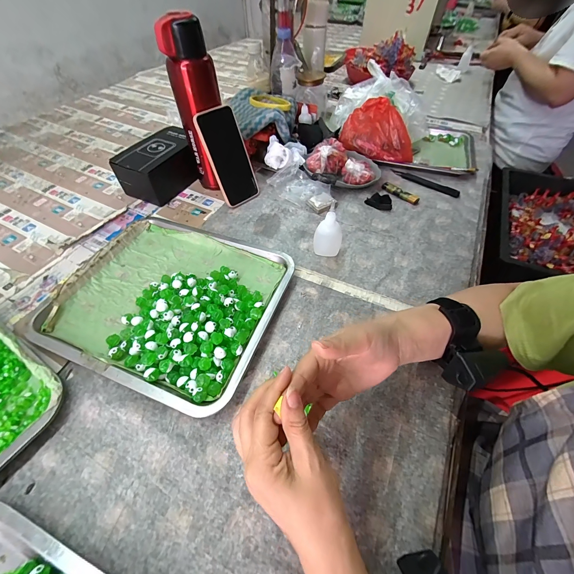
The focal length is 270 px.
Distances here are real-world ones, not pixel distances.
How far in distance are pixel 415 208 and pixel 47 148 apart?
0.887 m

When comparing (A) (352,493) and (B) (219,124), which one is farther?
(B) (219,124)

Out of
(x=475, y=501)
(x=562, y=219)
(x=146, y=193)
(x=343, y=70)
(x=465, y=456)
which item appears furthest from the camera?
(x=343, y=70)

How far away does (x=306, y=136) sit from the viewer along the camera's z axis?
61.1 cm

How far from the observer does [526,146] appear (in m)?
0.894

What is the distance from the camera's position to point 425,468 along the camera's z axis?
0.888 feet

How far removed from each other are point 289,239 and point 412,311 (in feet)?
0.828

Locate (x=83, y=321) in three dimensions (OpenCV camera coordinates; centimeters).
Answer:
(-28.9, 5.0, 37.8)

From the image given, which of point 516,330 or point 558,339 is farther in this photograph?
point 516,330

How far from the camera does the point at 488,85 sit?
3.046ft

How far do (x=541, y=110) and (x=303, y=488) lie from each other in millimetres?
1216

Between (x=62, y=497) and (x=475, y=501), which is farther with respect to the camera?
(x=475, y=501)

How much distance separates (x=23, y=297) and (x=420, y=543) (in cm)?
58.9

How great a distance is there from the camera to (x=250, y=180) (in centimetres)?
54.0

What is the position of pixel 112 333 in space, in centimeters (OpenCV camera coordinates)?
(-24.0, 6.4, 36.7)

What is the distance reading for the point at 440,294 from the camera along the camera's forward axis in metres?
0.399

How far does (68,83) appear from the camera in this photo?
61.14 inches

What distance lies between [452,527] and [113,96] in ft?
4.208

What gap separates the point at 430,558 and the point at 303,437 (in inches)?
5.53

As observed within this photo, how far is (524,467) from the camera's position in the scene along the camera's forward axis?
22.4 centimetres

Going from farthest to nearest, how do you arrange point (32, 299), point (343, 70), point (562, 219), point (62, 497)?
1. point (343, 70)
2. point (562, 219)
3. point (32, 299)
4. point (62, 497)

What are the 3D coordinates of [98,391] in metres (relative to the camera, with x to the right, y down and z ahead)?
(-0.227, 0.126, 0.321)

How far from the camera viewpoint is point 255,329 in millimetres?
354
